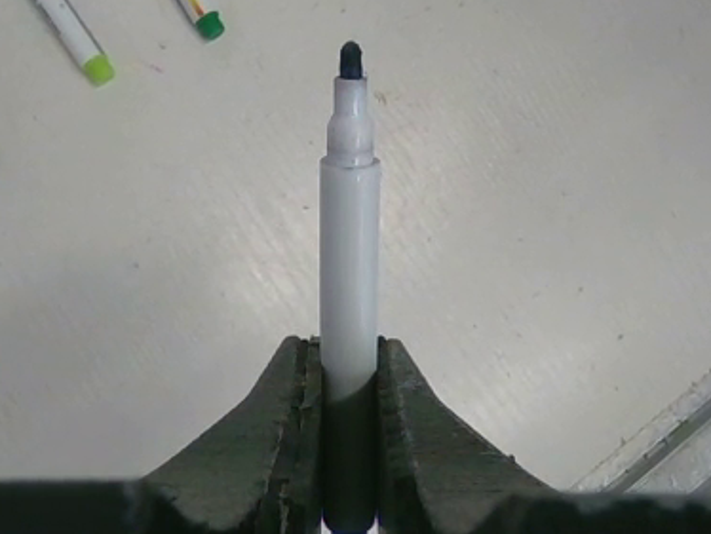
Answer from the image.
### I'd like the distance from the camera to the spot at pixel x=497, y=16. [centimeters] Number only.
33.2

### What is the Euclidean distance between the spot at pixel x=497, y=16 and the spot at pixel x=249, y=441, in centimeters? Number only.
28.6

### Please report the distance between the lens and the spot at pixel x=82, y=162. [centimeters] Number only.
28.7

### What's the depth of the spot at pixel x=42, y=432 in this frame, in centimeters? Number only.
27.9

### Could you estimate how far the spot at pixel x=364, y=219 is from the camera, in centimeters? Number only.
11.4

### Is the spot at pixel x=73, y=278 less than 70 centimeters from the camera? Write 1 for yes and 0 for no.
1

